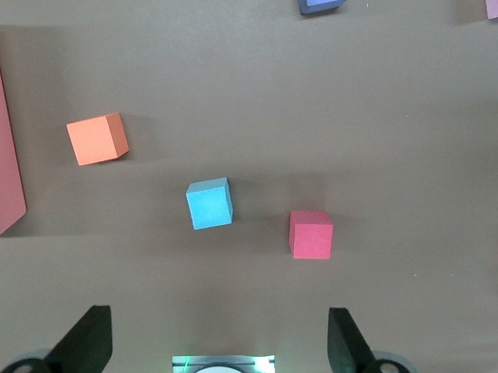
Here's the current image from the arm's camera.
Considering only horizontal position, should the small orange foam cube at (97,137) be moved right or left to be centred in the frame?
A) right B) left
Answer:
A
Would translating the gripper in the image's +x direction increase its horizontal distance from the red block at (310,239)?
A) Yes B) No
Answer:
B
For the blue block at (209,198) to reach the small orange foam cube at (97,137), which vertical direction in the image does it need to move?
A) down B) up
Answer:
B
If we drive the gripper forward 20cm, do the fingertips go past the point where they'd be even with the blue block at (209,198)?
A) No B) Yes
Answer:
A
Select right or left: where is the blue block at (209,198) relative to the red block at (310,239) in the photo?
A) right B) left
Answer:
B
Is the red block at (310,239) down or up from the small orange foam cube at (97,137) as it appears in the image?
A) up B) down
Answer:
B
